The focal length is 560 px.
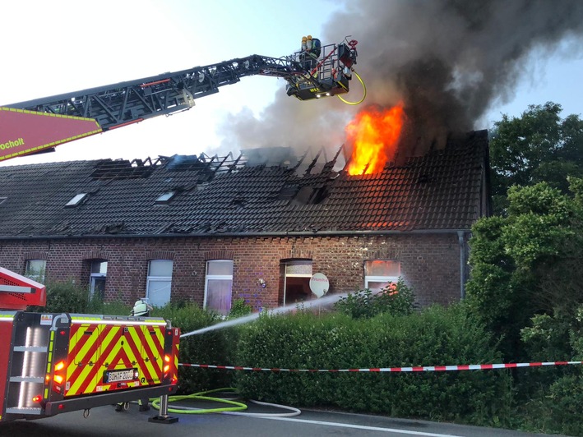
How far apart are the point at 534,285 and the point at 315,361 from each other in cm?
389

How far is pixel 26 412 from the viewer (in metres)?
5.54

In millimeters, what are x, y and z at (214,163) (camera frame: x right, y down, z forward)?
(-2782, -1998, 20174)

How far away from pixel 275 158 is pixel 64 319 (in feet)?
45.8

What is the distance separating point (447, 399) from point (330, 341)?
6.53 ft

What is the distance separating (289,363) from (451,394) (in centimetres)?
261

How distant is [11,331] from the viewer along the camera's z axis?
5627 millimetres

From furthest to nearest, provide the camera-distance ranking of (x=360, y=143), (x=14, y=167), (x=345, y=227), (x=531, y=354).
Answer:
(x=14, y=167) > (x=360, y=143) > (x=345, y=227) > (x=531, y=354)

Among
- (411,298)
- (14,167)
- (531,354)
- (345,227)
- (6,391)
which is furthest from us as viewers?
(14,167)

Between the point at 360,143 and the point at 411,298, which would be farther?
the point at 360,143

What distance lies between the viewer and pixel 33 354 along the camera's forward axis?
5.67 meters

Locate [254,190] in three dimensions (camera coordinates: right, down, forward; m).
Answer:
(-1.18, -0.90, 17.81)

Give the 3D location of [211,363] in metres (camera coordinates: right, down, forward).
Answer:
(-1.48, 2.69, 10.38)

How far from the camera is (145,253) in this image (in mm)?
17050

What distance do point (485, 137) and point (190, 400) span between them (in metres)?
11.2

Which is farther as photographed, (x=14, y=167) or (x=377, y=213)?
(x=14, y=167)

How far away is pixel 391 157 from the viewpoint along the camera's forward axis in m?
16.7

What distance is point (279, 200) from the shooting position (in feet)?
55.5

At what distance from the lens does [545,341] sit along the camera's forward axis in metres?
8.99

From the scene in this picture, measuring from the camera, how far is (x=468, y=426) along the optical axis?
8.08m

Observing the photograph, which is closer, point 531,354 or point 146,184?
point 531,354

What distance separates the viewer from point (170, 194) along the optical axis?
61.8 feet

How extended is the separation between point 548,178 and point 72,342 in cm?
2013
